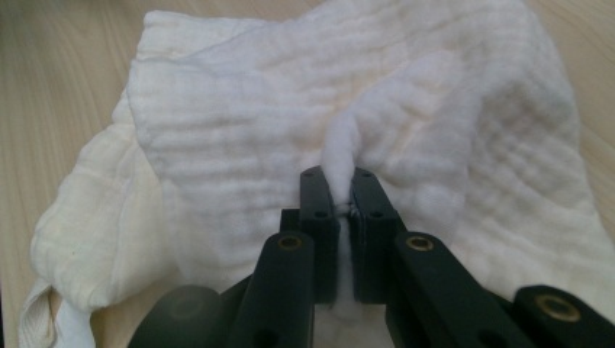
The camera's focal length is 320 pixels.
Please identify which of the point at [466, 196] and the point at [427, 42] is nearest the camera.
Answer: the point at [466, 196]
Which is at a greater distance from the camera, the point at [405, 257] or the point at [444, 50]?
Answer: the point at [444, 50]
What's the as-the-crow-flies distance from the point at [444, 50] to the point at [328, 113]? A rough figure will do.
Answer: 2 inches
